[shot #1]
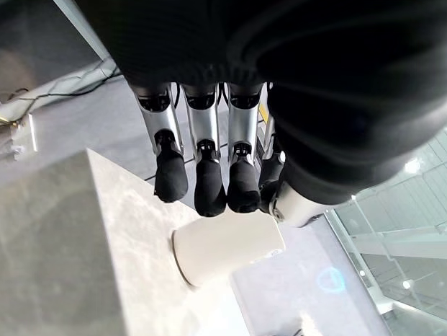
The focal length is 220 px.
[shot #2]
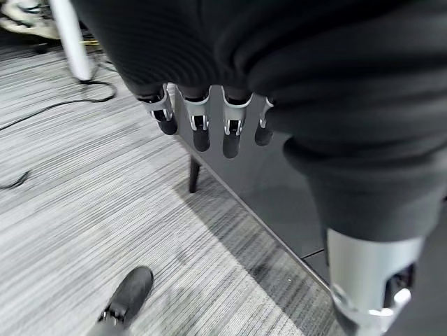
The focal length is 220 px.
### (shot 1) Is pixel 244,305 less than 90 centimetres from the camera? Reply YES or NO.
YES.

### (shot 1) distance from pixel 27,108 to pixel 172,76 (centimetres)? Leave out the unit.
100.5

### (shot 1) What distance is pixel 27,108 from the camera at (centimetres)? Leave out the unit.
80.4

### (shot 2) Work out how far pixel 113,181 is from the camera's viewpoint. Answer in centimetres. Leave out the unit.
69.0

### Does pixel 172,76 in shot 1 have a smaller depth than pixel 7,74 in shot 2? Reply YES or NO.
YES.

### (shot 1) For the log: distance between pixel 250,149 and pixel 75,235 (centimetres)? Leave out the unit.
15.7

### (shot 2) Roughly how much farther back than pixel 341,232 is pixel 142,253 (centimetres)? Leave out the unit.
51.7

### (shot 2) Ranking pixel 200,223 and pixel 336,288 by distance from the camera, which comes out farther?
pixel 200,223

